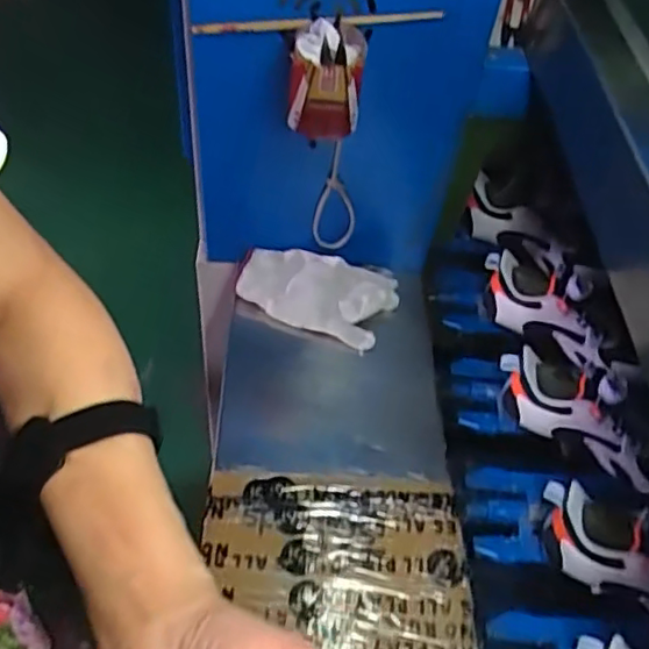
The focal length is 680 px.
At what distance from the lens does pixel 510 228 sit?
89.9 cm

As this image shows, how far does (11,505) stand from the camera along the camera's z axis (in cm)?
40.2

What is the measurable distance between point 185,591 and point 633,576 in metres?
0.471

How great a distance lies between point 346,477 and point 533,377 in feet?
0.722

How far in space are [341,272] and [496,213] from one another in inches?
9.35

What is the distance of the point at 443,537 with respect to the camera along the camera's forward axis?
675 mm

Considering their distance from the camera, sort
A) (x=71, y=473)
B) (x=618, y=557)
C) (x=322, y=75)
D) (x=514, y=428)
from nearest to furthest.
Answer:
(x=71, y=473) < (x=322, y=75) < (x=618, y=557) < (x=514, y=428)

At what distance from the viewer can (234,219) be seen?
821 mm

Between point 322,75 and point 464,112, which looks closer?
point 322,75

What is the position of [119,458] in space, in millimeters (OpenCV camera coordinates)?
(-105, 67, 356)

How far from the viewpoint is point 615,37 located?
1.965ft

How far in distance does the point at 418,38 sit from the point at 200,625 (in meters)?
0.531

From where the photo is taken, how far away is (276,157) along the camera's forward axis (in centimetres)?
74.3

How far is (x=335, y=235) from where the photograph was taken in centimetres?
82.0

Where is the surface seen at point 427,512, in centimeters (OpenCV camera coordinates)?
(9.8, 17.6, 68.5)

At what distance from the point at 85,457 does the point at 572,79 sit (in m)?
0.537

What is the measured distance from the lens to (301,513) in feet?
2.213

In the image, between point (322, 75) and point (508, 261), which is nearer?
point (322, 75)

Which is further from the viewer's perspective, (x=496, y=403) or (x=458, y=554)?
(x=496, y=403)

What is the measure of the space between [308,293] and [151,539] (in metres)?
0.493

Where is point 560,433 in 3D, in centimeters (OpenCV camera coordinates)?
(24.9, 11.1, 75.4)

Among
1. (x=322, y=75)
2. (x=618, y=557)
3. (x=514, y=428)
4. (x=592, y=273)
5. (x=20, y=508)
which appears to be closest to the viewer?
(x=20, y=508)

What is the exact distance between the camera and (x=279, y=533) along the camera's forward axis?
26.04 inches
